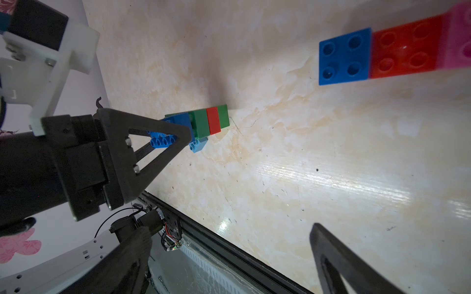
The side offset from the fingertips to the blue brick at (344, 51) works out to eight centimetres right.
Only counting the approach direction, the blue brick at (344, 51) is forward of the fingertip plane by seven centimetres.
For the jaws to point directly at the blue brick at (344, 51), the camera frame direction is up.
